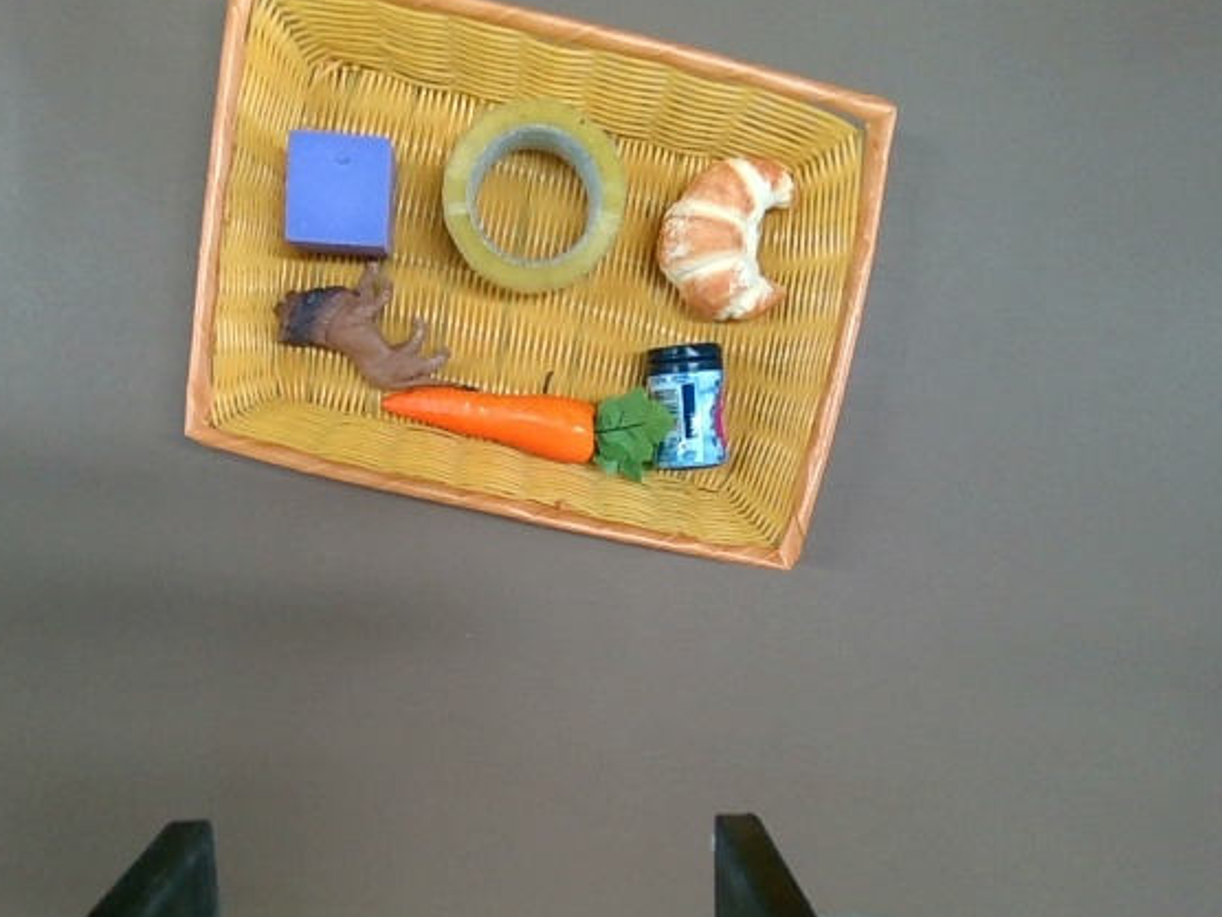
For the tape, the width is 4.3 inches.
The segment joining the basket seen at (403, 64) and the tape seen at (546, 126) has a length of 4.0 inches.
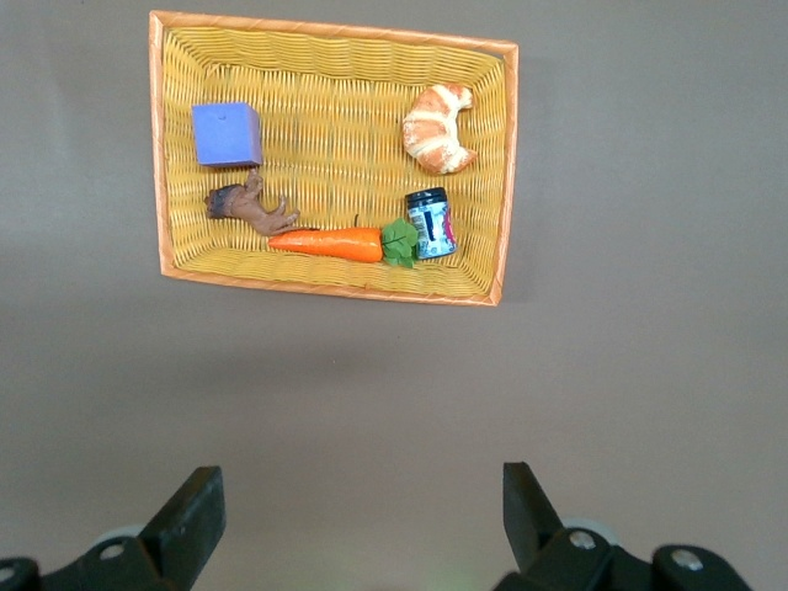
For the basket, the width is 15.5 inches.
